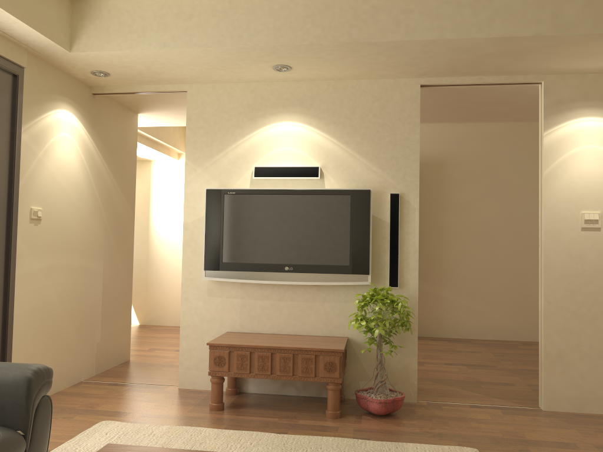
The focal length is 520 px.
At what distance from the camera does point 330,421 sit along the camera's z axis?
3.65 metres

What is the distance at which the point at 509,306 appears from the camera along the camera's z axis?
23.4ft

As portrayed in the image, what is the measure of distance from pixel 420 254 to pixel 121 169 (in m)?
4.19

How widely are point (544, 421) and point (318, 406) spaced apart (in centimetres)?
163

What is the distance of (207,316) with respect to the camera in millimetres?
4396

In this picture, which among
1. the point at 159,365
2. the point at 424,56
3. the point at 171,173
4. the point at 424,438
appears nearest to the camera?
the point at 424,438

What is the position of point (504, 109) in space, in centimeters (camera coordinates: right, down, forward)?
(199, -114, 510)

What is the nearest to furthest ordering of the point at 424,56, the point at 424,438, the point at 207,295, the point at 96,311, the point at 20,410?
the point at 20,410
the point at 424,438
the point at 424,56
the point at 207,295
the point at 96,311

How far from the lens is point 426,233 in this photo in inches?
289

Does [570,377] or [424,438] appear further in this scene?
[570,377]

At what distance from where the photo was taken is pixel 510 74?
4.10 metres

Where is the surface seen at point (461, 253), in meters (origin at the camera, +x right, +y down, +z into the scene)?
(2.23, 0.38, 7.26)

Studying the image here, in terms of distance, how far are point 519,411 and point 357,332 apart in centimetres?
134

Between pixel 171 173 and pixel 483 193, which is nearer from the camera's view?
pixel 483 193

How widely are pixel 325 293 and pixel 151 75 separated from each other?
2.29 metres

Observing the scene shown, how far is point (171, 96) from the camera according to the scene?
4905 mm

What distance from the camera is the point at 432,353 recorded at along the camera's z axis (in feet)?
20.1

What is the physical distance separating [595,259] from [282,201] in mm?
2448

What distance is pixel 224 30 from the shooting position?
12.0 ft

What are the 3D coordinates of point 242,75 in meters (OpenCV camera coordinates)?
(-0.48, -1.23, 4.26)

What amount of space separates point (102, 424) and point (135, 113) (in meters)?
3.25

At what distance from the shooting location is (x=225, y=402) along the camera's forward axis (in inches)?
159

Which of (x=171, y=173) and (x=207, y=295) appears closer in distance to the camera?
(x=207, y=295)
